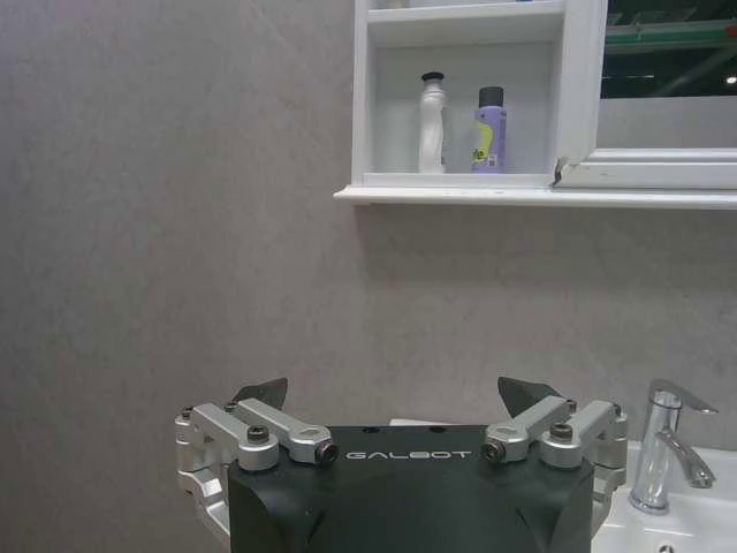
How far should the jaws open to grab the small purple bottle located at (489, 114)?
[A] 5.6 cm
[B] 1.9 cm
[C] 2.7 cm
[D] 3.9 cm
[D]
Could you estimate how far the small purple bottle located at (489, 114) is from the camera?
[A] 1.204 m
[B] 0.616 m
[B]
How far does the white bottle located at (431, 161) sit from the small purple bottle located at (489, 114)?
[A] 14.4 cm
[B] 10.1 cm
[B]
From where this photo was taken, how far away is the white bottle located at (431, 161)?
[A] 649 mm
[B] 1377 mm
[A]
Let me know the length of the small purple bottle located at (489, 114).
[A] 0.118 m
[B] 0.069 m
[A]
